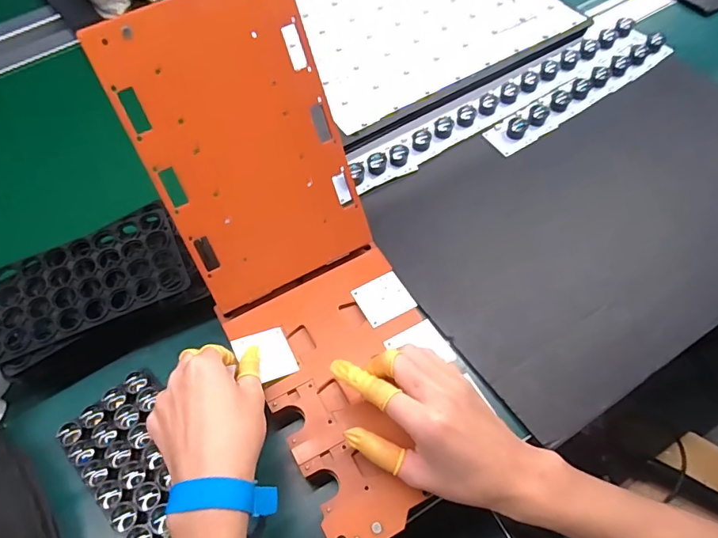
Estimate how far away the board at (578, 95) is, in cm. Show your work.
Edge pixels: (497, 150), (661, 35)
Actual size ≈ 24.3 cm
Size in the image = √((661 - 497)² + (150 - 35)²) = 200 px
Focal length ≈ 460 px
Depth = focal length · actual size / size in the image = 460 · 24.3 / 200 = 55.9 cm
